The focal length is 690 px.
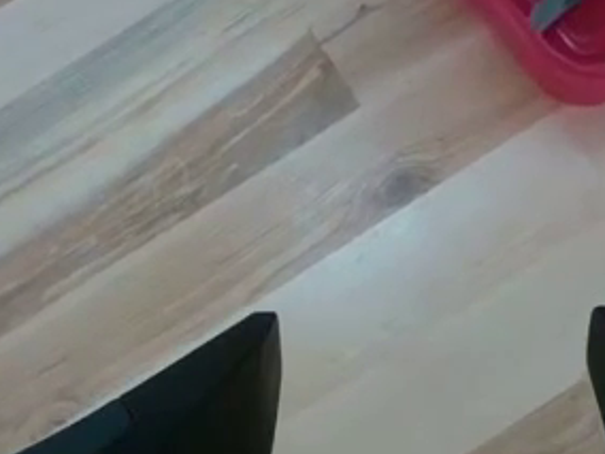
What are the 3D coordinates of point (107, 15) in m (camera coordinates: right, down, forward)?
(-0.083, -0.091, 0.303)

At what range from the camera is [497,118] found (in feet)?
0.851

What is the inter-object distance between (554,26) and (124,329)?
203 mm

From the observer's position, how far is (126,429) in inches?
2.71

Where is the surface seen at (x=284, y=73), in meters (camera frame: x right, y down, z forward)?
(-0.007, -0.062, 0.281)

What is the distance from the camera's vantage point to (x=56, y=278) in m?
0.283

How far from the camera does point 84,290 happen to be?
28.0 cm

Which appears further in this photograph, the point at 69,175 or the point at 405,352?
the point at 69,175

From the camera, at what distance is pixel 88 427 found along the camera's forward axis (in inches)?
2.74

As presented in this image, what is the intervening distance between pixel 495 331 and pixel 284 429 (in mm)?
84

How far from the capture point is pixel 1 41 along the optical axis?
0.311m

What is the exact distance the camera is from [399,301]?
0.830ft

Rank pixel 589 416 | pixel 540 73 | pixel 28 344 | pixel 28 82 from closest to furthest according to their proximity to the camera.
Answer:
1. pixel 589 416
2. pixel 540 73
3. pixel 28 344
4. pixel 28 82

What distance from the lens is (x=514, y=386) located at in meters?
0.238

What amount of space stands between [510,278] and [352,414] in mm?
75

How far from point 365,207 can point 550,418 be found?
0.101 metres

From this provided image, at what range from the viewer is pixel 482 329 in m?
0.245

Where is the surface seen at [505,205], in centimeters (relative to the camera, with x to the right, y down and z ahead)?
(7.6, -0.8, 25.2)

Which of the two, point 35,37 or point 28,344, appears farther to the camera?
point 35,37

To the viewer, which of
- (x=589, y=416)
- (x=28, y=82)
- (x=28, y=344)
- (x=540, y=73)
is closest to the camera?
(x=589, y=416)

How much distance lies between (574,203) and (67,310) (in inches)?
7.83
